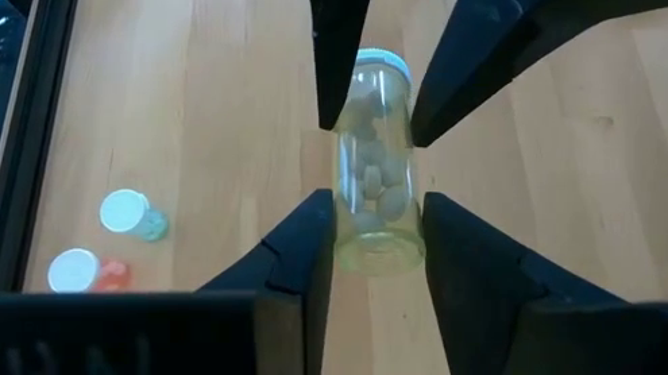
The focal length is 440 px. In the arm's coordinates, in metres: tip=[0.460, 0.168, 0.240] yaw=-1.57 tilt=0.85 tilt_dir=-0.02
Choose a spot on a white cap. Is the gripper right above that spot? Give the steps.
White cap: pixel (74, 267)
Going straight down, the gripper lands at: (384, 214)
Error right in the image ≈ -0.178 m
Error up in the image ≈ 0.025 m (measured in the arm's xy plane; from this camera angle, the point appears below the landing spot)
Image right, in the arm's axes = (cos(yaw), sin(yaw)) = (cos(-1.57), sin(-1.57)) = (0.001, -1.000)
Image up, in the arm's axes = (-sin(yaw), cos(yaw)) = (1.000, 0.001)
Move = error right × image right + error up × image up = -0.178 × (0.001, -1.000) + 0.025 × (1.000, 0.001) = (0.025, 0.178) m
Target = tip + move = (0.460, 0.168) + (0.025, 0.178) = (0.485, 0.346) m
Length of the move = √(0.025² + 0.178²) = 0.180 m
Lined up (within 0.02 m)? 0.180 ≥ 0.02, so no
